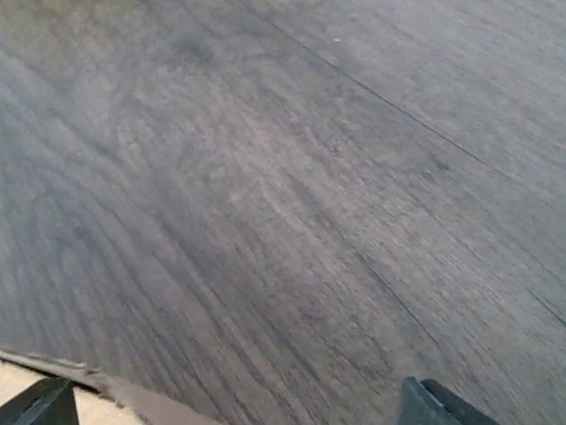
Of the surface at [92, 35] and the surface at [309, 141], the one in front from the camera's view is the surface at [309, 141].
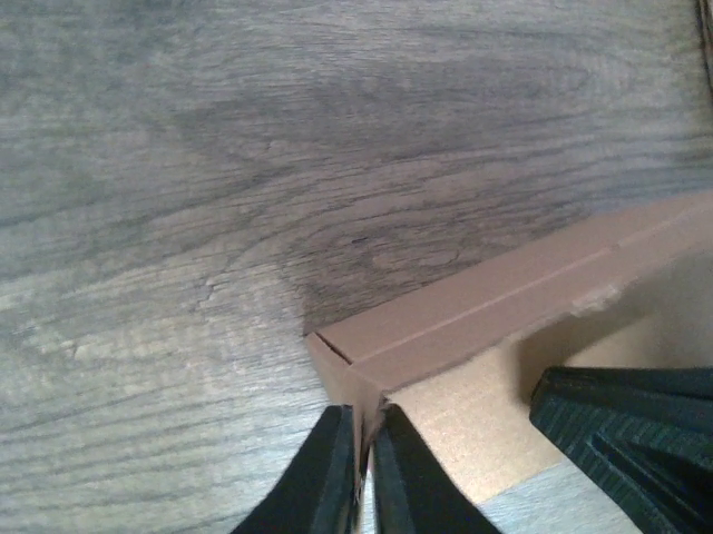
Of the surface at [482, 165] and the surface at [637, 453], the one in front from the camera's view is the surface at [637, 453].
